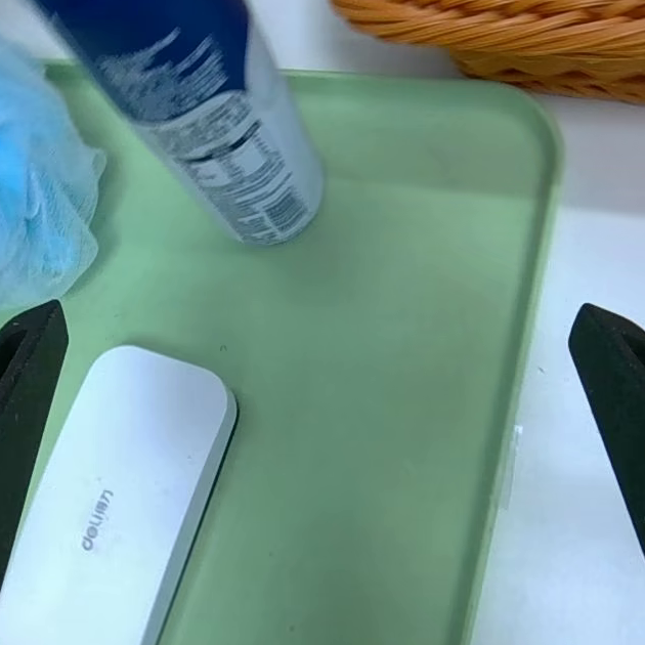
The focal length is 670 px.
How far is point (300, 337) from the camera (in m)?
0.272
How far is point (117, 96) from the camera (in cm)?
17.7
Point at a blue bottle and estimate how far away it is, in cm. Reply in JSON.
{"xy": [164, 40], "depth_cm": 15.8}
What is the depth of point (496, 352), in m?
0.250
